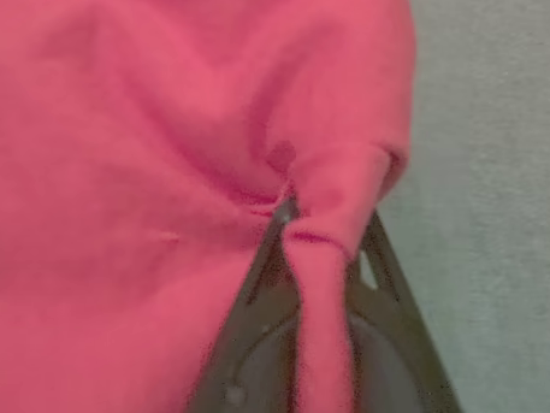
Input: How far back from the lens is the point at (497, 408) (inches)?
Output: ~6.5 in
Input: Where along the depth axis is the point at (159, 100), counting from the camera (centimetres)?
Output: ~15.9 cm
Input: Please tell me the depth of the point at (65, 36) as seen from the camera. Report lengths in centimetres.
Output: ~16.2 cm
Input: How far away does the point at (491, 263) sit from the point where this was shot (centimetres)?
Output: ~18.1 cm
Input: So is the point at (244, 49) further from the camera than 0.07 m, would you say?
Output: yes
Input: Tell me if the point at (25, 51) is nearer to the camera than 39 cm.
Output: yes
